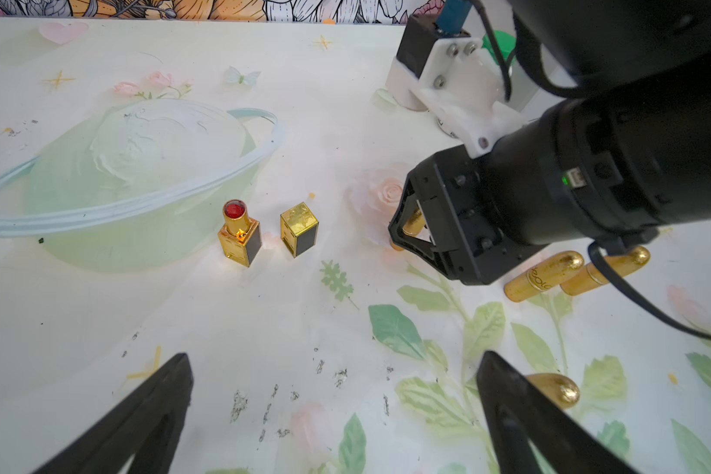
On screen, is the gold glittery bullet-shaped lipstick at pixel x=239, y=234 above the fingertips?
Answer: Yes.
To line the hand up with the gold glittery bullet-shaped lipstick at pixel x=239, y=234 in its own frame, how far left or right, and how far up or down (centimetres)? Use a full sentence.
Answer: Aligning the claw with the gold glittery bullet-shaped lipstick at pixel x=239, y=234 in the end effector's frame takes 7.3 centimetres left and 2.7 centimetres down.
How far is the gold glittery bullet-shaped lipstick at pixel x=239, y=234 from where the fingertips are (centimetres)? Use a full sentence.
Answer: From the end effector fingertips to the gold glittery bullet-shaped lipstick at pixel x=239, y=234 it is 14.3 centimetres.
